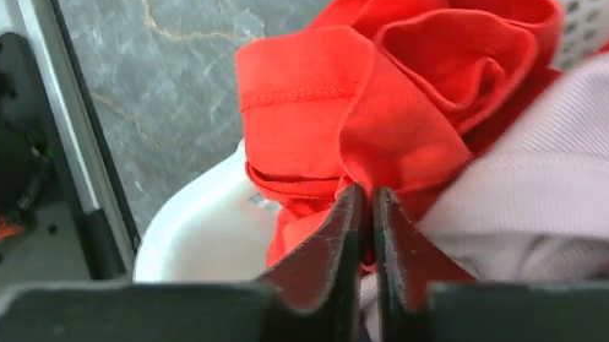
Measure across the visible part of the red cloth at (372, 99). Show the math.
Actual size ≈ 10.3 cm
Opposite edges: (246, 138), (555, 43)
Size in the image = sqrt((555 - 246)^2 + (138 - 43)^2) = 323 px
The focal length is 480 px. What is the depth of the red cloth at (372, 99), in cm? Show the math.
Depth = focal length * actual size / size in the image = 480 * 10.3 / 323 = 15.3 cm
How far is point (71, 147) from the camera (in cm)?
31.5
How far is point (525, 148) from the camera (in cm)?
14.8
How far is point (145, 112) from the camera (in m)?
0.313
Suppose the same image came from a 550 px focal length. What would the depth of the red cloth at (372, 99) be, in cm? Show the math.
Depth = focal length * actual size / size in the image = 550 * 10.3 / 323 = 17.5 cm
